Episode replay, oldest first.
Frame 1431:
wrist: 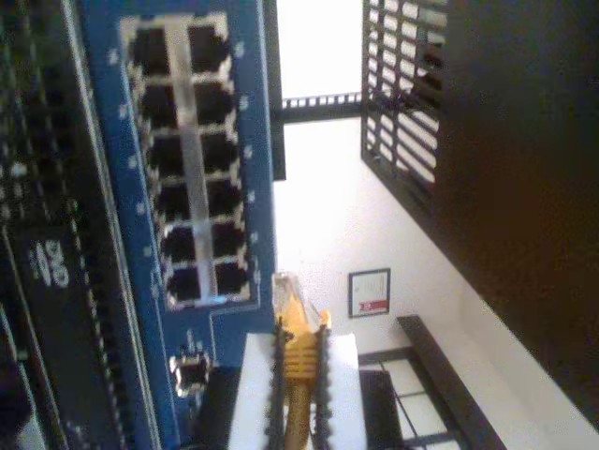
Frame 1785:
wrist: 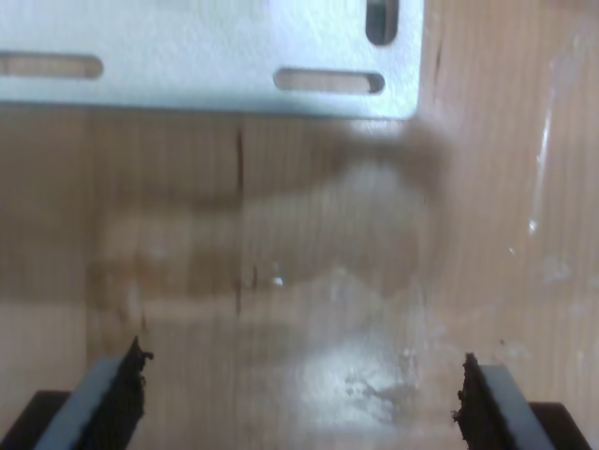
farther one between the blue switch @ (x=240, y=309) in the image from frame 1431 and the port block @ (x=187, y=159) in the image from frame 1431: the blue switch
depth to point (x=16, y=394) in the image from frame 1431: 16.4 cm
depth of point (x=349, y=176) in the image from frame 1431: 387.4 cm
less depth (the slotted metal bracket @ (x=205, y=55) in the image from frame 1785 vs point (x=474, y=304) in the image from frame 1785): the slotted metal bracket @ (x=205, y=55) in the image from frame 1785
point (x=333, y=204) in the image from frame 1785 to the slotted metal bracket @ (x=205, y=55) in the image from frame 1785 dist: 5.7 cm
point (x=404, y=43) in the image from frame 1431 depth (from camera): 46.7 cm
